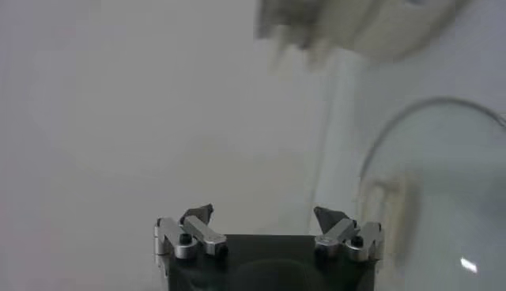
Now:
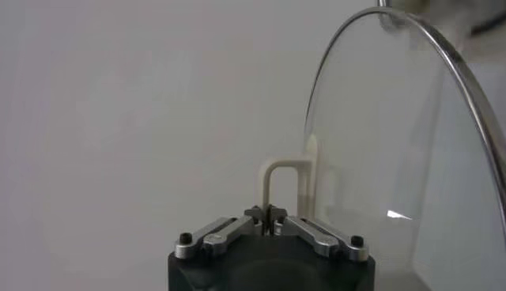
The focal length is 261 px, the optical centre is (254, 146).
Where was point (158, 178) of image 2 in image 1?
[74, 163]
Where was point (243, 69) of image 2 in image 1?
[158, 67]
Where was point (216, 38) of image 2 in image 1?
[135, 38]
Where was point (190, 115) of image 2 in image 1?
[108, 105]
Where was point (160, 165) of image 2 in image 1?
[77, 151]
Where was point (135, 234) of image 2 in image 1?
[47, 219]
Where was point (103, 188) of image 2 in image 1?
[15, 173]
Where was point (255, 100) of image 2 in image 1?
[169, 94]
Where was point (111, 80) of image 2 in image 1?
[30, 68]
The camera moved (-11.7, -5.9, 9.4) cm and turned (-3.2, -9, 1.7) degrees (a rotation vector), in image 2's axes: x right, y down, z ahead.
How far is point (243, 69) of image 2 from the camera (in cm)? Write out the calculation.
In image 1: (158, 67)
Lens distortion: small
With the camera's turn undone = (158, 67) rotated by (3.2, 9, -1.7) degrees = (199, 57)
Parallax in x = 199 - 243 = -44 px
Pixels from centre = 199 - 254 = -55 px
Depth = (focal length * move right - pixels from centre * move ahead) / parallax = (261 * (-11.7) - (-55) * 9.4) / (-44) = (-3053.7 - (-517)) / (-44) = -2536.7 / (-44) = 57.7 cm
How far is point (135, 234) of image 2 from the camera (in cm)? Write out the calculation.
In image 1: (47, 219)
Lens distortion: small
With the camera's turn undone = (47, 219) rotated by (3.2, 9, -1.7) degrees = (111, 202)
Parallax in y = 202 - 234 = -32 px
Pixels from centre = 202 - 146 = 56 px
Depth = (focal length * move down - pixels from centre * move ahead) / parallax = (261 * (-5.9) - 56 * 9.4) / (-32) = (-1539.9 - 526.4) / (-32) = -2066.3 / (-32) = 64.6 cm
